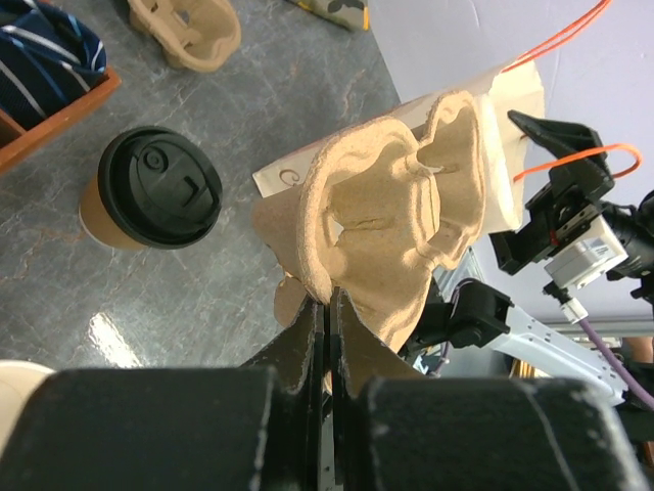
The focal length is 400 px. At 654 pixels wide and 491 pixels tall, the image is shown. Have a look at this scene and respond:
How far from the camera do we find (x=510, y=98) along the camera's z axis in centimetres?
43.6

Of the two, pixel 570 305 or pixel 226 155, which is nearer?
pixel 570 305

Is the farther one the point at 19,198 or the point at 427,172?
the point at 19,198

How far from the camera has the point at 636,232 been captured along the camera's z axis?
1.271 ft

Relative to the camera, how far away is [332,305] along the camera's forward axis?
0.125 meters

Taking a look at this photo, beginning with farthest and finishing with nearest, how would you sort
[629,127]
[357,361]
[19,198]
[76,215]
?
[629,127], [76,215], [19,198], [357,361]

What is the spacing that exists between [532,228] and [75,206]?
0.432 metres

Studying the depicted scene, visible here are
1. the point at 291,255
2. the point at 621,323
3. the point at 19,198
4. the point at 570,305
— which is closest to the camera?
the point at 291,255

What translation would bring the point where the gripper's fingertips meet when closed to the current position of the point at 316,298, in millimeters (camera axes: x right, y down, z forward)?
(-4, -2, -21)

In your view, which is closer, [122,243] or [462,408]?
[462,408]

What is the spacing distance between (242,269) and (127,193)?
19.6 cm

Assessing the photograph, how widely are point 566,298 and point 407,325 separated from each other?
0.246 m

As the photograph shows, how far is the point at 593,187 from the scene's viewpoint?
0.346 meters

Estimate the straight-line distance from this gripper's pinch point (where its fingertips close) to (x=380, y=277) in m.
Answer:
0.054

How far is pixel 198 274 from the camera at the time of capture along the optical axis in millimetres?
397

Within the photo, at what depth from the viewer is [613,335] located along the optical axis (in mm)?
845

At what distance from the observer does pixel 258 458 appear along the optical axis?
1.29 inches

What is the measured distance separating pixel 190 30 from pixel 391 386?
0.485 metres

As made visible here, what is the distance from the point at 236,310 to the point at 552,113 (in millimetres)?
625

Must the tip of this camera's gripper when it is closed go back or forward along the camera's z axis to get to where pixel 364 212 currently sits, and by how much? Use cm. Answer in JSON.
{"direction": "forward", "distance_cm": 5.0}

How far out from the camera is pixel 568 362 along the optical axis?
0.559m

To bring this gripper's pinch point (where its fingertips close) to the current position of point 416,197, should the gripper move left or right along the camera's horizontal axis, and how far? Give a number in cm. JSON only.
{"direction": "right", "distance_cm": 4.2}

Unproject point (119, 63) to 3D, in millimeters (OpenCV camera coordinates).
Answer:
(-199, -170, 369)

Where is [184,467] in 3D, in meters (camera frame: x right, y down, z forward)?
(-0.011, 0.016, 0.030)

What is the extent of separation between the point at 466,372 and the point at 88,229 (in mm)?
714

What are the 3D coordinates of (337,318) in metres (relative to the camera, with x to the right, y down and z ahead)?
(0.001, 0.020, 0.111)

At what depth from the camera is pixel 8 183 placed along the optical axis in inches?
11.54
